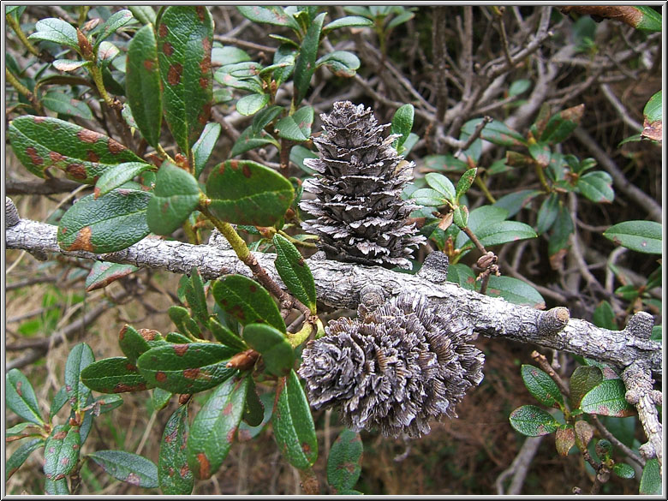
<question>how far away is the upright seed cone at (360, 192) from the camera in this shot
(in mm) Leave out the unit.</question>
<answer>139</answer>
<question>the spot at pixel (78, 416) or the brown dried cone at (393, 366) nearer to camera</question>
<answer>brown dried cone at (393, 366)</answer>
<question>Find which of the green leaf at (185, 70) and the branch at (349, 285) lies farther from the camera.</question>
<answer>branch</answer>
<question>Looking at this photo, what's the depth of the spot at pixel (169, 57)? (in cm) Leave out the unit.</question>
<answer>11.3</answer>
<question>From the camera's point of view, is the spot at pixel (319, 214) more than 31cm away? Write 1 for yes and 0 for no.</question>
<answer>0</answer>
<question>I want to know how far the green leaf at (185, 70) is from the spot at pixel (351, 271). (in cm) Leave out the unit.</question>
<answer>5.4</answer>
